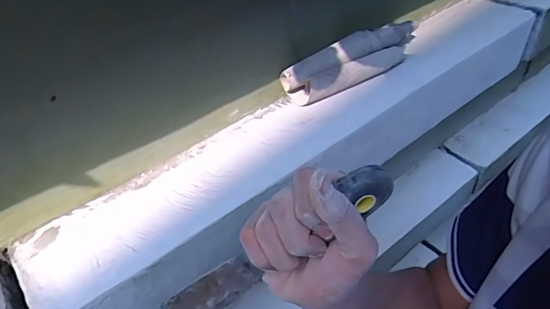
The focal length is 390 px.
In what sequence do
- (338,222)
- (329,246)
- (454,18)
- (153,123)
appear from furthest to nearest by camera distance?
(454,18) → (153,123) → (329,246) → (338,222)

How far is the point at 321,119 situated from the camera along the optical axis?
0.37 metres

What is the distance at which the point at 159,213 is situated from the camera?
306 mm

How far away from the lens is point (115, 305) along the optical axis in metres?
0.27

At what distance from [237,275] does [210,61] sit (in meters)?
0.17

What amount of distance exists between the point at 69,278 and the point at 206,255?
96mm

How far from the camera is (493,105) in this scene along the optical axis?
77.2cm

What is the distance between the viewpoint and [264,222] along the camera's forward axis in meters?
0.25

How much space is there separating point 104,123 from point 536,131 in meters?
0.75

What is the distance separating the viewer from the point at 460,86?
440 millimetres

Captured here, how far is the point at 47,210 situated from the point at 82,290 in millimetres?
78

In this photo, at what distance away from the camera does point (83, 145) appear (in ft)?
0.96

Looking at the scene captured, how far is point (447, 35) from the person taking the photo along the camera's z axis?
0.46 meters

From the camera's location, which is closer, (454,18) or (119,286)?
(119,286)

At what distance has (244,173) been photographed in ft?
1.08

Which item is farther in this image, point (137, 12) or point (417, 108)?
point (417, 108)

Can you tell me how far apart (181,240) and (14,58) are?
0.16 meters

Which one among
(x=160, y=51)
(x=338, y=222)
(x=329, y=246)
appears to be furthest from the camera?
(x=160, y=51)

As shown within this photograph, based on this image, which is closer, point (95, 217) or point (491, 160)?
point (95, 217)

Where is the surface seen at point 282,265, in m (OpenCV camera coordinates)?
(0.005, 0.072, 0.255)

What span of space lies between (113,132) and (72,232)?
82mm

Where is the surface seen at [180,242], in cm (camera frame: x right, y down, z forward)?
(-6.9, 6.3, 28.5)

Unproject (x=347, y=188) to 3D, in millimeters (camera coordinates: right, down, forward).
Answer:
(45, 21, 244)
